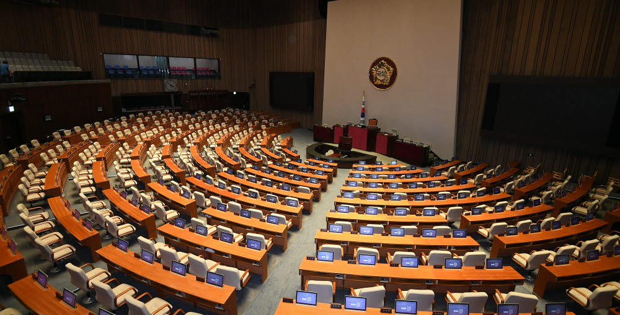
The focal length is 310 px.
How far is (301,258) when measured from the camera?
26.6 ft

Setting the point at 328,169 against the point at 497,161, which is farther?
the point at 497,161

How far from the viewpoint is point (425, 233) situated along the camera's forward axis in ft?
25.8

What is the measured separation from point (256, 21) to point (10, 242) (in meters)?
26.3

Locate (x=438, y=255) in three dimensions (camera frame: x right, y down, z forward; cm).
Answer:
(278, 213, 676)

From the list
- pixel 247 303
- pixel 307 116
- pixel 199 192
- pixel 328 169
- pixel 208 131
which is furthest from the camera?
pixel 307 116

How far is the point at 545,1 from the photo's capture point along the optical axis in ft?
46.1

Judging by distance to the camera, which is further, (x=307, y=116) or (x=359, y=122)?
(x=307, y=116)

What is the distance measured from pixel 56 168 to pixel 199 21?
19.7 meters

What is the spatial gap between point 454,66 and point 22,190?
1916 cm

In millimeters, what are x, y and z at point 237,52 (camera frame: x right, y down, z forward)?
(-6838, -9893, 29359)

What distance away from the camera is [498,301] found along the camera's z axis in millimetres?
6039

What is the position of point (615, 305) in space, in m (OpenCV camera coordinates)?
(6.50, 3.15, 6.66)

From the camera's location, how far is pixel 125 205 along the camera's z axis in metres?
9.17

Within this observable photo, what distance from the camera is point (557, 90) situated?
45.6 ft

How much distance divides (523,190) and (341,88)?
13890mm

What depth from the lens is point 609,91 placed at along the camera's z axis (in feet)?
41.2

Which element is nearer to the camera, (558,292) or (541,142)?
(558,292)

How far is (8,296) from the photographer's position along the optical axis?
6285mm

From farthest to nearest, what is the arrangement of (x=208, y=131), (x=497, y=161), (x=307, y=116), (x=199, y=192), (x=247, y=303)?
(x=307, y=116) > (x=208, y=131) > (x=497, y=161) > (x=199, y=192) > (x=247, y=303)

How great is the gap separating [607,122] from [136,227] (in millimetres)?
18063

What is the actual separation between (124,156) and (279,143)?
8425mm

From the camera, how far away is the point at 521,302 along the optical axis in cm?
542
